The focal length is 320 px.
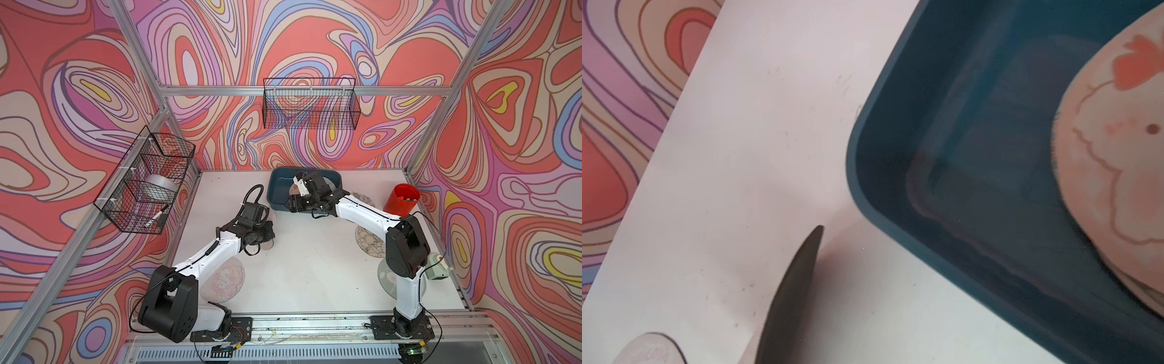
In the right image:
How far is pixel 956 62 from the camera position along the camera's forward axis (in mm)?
264

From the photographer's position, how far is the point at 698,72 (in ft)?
1.582

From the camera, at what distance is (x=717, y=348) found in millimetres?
309

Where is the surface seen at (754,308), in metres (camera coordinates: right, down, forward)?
(-0.112, 0.113, 0.305)

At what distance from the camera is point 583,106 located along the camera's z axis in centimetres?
46.1

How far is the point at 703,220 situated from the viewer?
37.8 cm

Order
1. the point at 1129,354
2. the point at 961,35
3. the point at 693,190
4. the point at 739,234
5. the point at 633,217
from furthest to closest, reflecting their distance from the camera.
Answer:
the point at 633,217 > the point at 693,190 > the point at 739,234 > the point at 961,35 > the point at 1129,354

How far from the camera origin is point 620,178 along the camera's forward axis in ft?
1.652

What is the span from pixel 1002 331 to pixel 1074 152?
115 mm

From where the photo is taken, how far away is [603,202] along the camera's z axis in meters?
0.492

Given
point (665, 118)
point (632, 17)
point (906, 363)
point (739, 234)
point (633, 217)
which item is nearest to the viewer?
point (906, 363)

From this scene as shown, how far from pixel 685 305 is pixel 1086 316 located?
37.2cm

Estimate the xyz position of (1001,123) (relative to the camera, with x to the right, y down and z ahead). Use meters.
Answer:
(0.098, -0.040, 0.245)

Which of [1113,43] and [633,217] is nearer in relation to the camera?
[1113,43]

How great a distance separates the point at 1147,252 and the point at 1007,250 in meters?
0.077

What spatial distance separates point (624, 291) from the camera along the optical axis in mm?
406

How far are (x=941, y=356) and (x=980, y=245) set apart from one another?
0.078 m

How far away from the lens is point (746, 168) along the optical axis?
1.223 ft

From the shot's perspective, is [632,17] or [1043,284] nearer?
[1043,284]

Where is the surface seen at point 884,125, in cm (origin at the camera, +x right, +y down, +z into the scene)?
(0.8, -3.5, 23.0)

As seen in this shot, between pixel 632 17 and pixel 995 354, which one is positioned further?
pixel 632 17

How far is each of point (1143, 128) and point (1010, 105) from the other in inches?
3.48

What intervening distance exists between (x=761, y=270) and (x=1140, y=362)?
11.80 inches
